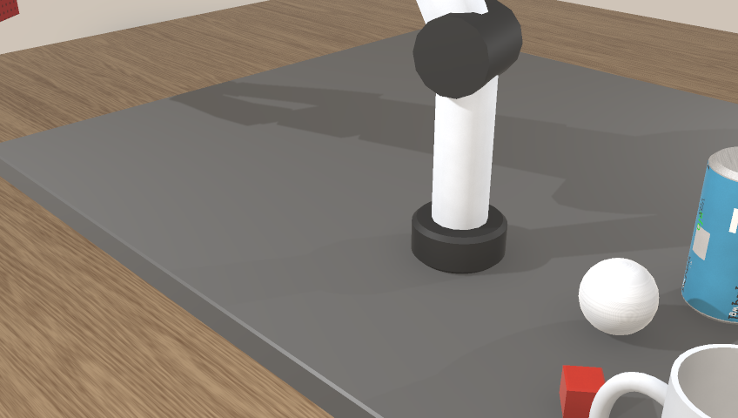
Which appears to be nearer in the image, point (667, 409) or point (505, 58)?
point (667, 409)

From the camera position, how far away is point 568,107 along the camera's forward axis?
1038 mm

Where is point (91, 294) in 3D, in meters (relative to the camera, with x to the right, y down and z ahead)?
(-0.797, 0.246, 2.299)

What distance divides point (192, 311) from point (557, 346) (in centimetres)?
29.7

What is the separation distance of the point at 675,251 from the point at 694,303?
0.323 ft

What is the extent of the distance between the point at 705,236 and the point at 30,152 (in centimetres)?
71.5

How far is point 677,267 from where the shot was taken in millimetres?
682

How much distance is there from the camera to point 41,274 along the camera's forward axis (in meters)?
2.397

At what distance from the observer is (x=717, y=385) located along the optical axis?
405 mm

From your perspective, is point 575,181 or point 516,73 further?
point 516,73

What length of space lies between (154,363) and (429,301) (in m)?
1.533

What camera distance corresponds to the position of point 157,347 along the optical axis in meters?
2.074

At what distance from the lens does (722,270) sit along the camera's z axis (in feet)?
1.934

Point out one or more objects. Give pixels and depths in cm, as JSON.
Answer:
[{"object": "ball", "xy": [619, 296], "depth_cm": 56.4}, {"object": "cube", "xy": [579, 389], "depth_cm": 50.4}]

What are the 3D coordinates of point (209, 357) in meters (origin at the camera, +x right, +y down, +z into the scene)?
(-0.407, 0.378, 2.038)

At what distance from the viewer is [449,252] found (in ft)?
2.172

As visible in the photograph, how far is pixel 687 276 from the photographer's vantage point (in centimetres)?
62.5

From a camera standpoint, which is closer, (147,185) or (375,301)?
(375,301)
